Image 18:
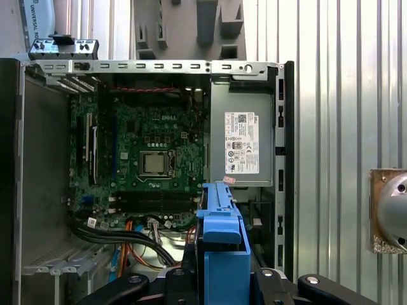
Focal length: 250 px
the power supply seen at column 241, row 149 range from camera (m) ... 0.317
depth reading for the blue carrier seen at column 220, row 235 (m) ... 0.108
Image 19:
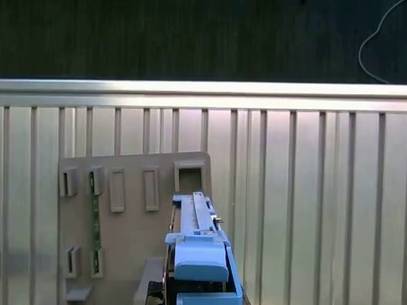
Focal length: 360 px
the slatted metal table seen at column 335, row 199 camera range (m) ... 0.502
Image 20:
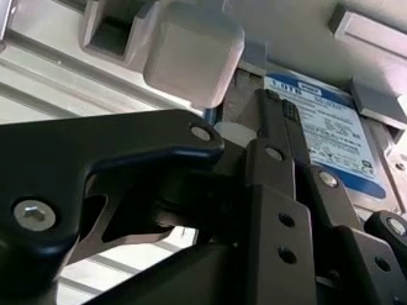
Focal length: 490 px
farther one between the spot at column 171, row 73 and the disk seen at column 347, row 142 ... disk seen at column 347, row 142
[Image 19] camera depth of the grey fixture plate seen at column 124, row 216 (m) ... 0.474
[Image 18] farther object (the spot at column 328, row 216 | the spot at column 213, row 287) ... spot at column 328, row 216
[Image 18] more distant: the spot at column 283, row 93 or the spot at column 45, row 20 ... spot at column 45, row 20
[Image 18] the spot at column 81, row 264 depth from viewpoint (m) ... 0.333
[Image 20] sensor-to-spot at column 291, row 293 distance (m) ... 0.075
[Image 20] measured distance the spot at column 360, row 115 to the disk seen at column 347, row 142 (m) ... 0.044
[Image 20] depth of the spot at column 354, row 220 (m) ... 0.112
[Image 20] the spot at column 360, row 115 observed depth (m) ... 0.280
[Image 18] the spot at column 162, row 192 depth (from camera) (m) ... 0.452
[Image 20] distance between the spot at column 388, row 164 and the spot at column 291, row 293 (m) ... 0.183
